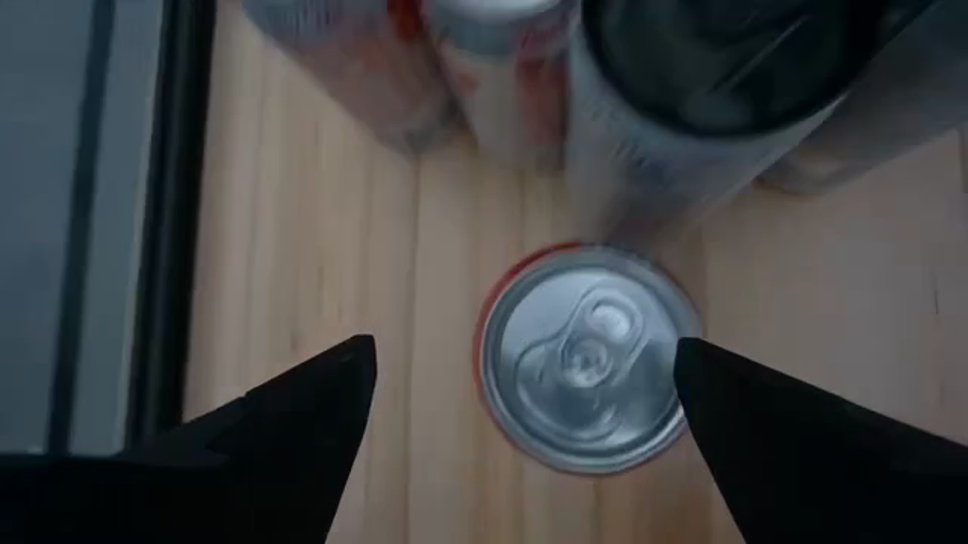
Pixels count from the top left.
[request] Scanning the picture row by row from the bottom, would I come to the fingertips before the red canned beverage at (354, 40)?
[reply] yes
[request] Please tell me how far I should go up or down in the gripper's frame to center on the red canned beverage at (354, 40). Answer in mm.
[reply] up by 74 mm
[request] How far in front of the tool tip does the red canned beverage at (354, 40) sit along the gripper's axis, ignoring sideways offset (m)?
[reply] approximately 0.085 m
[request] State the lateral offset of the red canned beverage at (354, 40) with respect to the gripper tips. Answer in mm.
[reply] left by 55 mm
